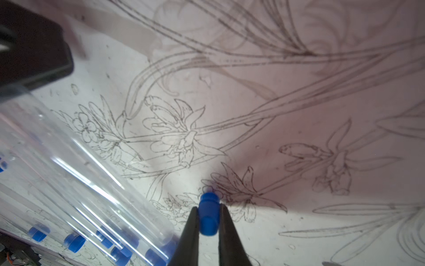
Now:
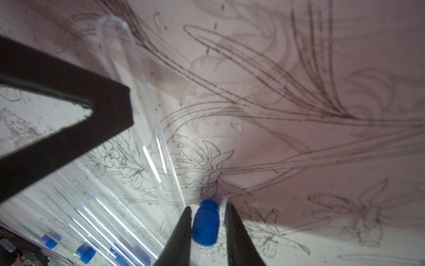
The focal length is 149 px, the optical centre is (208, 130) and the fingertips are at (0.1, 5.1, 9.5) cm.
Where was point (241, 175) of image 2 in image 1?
[215, 133]
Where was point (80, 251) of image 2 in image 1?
[68, 240]
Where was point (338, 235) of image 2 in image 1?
[311, 187]
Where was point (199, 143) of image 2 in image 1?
[171, 102]
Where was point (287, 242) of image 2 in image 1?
[265, 202]
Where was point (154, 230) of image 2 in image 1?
[139, 208]
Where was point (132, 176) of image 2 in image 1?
[110, 150]
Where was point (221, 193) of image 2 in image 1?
[198, 156]
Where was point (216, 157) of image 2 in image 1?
[189, 116]
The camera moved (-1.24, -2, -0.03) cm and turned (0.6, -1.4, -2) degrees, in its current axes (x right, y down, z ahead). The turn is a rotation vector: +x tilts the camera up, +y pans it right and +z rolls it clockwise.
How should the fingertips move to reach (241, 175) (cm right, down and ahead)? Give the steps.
In image 1: (215, 133)
Lens distortion: small
Without the rotation = (215, 133) rotated by (-0.6, 1.4, 2) degrees = (219, 135)
Parallax in y = 135 − 175 = -40 px
Pixels from centre = 135 − 130 = 5 px
Depth = (focal length × move down − pixels from centre × move ahead) ÷ parallax = (149 × (-2) − 5 × (-0.03)) ÷ (-40) = (-298 − (-0.15)) ÷ (-40) = -297.85 ÷ (-40) = 7.4 cm
Right of the camera ≈ 1.6 cm
Down from the camera ≈ 2.1 cm
Offset = (right, down, depth) − fingertips = (1.6, 2.1, 7.4) − (0.1, 5.1, 9.5) = (1.5, -3.0, -2.1) cm
Would closing now pinch that exact spot? no
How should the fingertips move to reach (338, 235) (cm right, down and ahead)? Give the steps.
In image 1: (311, 187)
Lens distortion: small
Without the rotation = (311, 187) rotated by (-0.6, 1.4, 2) degrees = (315, 194)
Parallax in y = 194 − 235 = -41 px
Pixels from centre = 194 − 130 = 64 px
Depth = (focal length × move down − pixels from centre × move ahead) ÷ parallax = (149 × (-2) − 64 × (-0.03)) ÷ (-41) = (-298 − (-1.92)) ÷ (-41) = -296.08 ÷ (-41) = 7.2 cm
Right of the camera ≈ 6.3 cm
Down from the camera ≈ 4.8 cm
Offset = (right, down, depth) − fingertips = (6.3, 4.8, 7.2) − (0.1, 5.1, 9.5) = (6.2, -0.3, -2.3) cm
Would closing now pinch that exact spot? no
